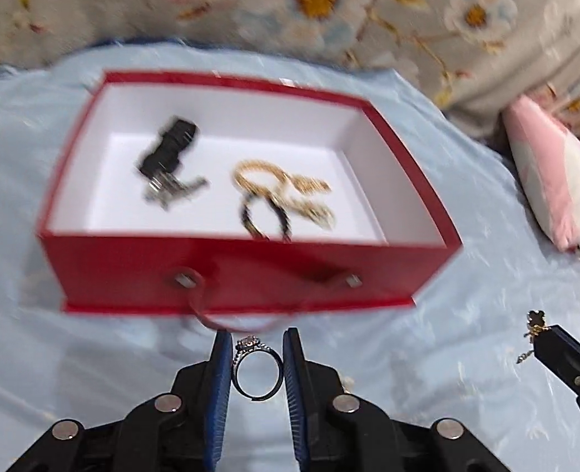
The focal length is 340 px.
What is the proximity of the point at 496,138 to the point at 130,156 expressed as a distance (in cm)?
78.0

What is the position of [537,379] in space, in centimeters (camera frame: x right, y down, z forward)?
(31.2, 17.0, 31.3)

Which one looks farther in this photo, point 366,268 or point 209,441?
point 366,268

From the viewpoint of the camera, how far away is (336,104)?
1.354 feet

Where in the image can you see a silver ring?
(255, 370)

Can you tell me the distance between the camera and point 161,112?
0.365 metres

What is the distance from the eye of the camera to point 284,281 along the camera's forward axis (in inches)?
9.79

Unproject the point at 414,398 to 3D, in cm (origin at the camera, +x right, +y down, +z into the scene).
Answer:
(11.2, 14.0, 26.1)

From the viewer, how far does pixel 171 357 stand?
9.04 inches

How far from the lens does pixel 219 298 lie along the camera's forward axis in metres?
0.251

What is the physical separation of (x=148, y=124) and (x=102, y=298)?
0.237 meters

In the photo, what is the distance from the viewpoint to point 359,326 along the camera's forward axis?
29.7cm

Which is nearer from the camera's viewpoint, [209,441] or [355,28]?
[209,441]

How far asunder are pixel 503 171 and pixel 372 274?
53.7 cm

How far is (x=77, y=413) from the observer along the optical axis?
17.6 centimetres

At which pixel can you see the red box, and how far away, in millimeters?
[251, 272], 231 millimeters

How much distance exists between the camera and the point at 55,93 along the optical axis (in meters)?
0.378

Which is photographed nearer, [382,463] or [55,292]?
[382,463]

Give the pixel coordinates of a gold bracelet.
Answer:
[262,166]

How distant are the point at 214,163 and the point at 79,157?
165mm
